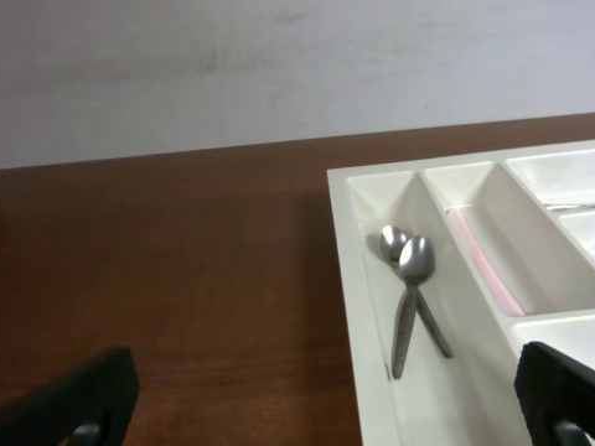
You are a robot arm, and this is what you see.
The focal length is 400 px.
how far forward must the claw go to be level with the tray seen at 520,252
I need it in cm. 23.8cm forward.
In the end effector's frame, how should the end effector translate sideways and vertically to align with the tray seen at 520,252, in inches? Move the gripper 6.7in right and 4.2in down.
